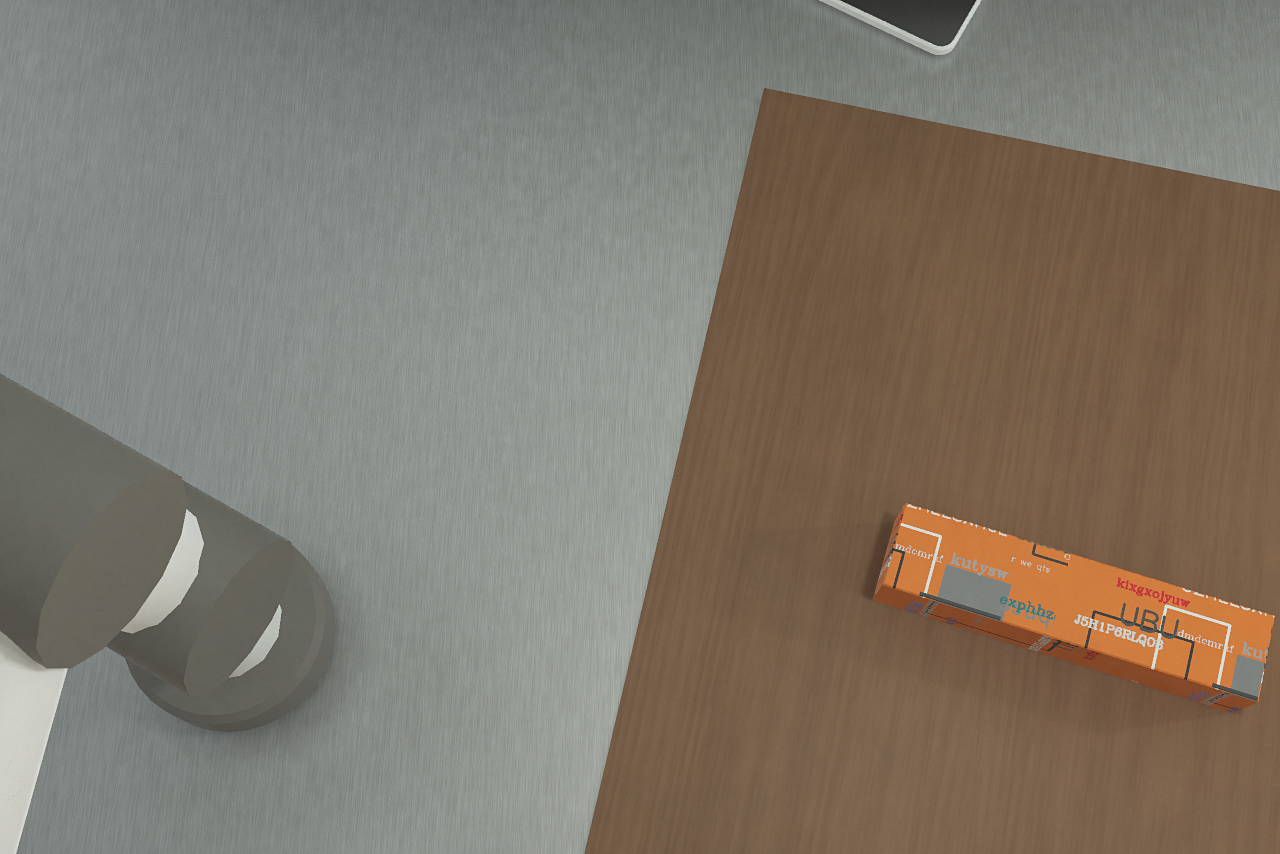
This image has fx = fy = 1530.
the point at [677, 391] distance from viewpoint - 875 mm
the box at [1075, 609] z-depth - 793 mm
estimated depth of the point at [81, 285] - 897 mm
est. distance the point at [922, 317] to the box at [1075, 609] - 194 mm
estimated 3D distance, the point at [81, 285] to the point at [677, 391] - 354 mm
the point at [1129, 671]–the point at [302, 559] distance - 438 mm
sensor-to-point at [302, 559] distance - 809 mm
